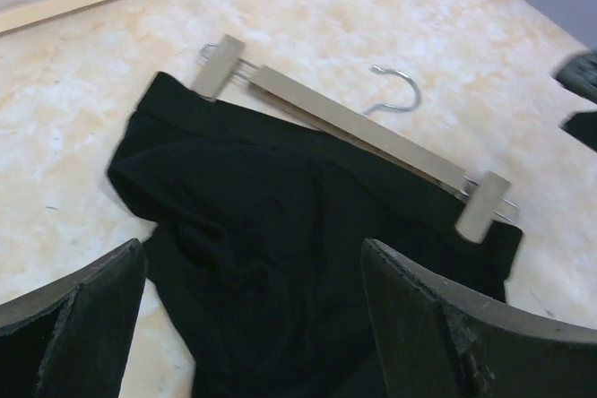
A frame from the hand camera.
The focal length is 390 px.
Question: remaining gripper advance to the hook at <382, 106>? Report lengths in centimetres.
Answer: About 20.2 cm.

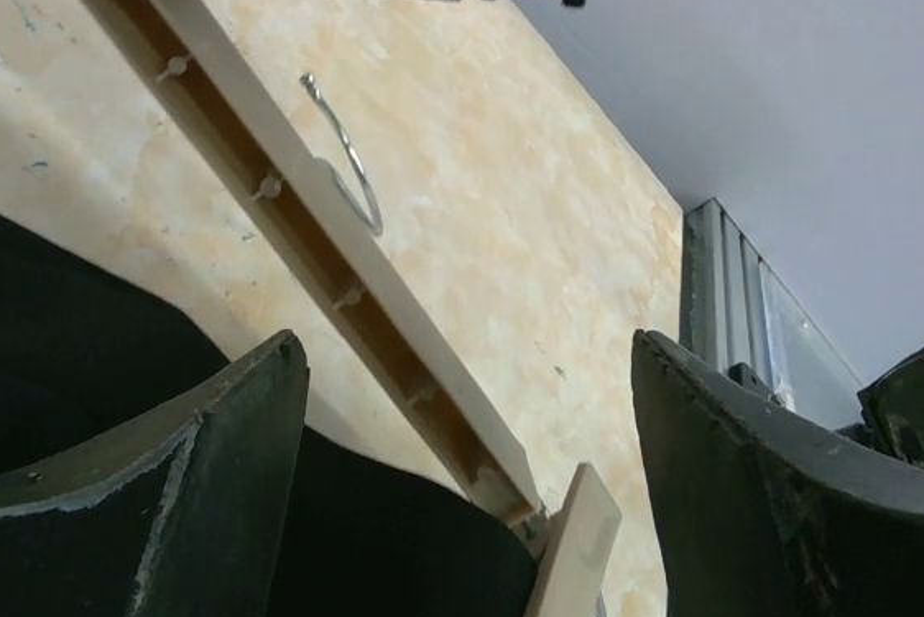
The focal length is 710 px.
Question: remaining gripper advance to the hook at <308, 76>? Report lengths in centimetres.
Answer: About 15.9 cm.

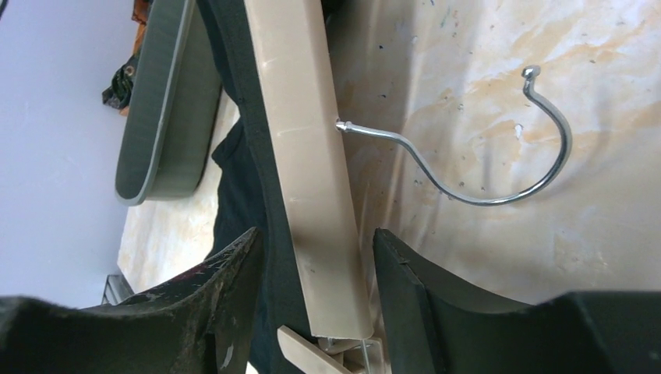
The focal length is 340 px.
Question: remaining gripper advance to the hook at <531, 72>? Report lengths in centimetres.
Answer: About 4.3 cm.

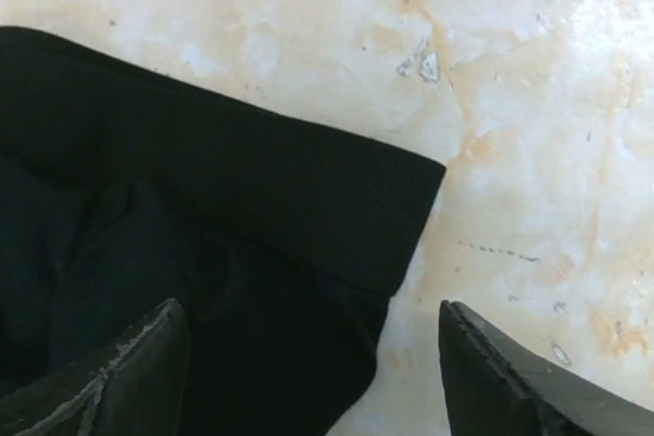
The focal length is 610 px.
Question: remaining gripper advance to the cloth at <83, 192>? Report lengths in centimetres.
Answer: About 3.3 cm.

